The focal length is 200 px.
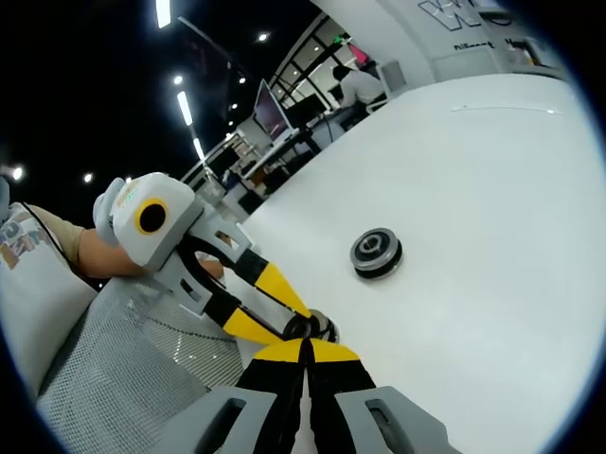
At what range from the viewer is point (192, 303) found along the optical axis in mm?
134

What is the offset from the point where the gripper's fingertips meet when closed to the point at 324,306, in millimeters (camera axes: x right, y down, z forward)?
(12, -5, 39)

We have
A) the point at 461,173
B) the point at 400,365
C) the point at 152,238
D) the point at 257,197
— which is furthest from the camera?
the point at 257,197

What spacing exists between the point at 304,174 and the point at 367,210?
37.6 cm

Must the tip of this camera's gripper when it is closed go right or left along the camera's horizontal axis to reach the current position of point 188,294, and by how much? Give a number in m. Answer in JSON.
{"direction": "left", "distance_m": 0.098}

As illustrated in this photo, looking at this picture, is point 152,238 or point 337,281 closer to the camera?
point 152,238

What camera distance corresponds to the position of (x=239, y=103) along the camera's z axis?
11.066ft

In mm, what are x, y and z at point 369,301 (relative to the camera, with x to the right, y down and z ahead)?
(48, 45, 140)

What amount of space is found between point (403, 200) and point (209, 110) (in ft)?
13.145

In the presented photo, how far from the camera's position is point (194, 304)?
0.437 feet

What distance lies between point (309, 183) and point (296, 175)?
0.569 feet

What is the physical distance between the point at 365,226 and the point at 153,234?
0.200 m

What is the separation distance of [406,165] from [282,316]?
253 mm

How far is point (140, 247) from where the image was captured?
0.371 ft

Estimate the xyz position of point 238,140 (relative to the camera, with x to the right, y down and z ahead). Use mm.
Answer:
(-1504, -2251, 3888)

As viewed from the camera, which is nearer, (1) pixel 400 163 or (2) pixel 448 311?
(2) pixel 448 311

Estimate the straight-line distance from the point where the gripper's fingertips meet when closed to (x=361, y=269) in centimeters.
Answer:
6.1

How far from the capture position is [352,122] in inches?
68.76

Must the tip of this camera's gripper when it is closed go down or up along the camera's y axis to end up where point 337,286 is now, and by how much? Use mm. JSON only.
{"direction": "up", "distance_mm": 22}

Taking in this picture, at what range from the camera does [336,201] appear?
0.964ft

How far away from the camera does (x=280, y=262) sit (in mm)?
270

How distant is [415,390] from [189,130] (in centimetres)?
407.3

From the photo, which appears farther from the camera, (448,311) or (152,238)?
(152,238)

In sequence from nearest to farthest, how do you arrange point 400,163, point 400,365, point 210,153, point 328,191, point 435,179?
point 400,365 < point 435,179 < point 400,163 < point 328,191 < point 210,153

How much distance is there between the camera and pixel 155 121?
76.01 inches

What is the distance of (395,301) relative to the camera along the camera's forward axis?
125 mm

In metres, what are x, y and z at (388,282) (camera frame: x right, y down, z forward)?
(0.063, 0.032, 0.141)
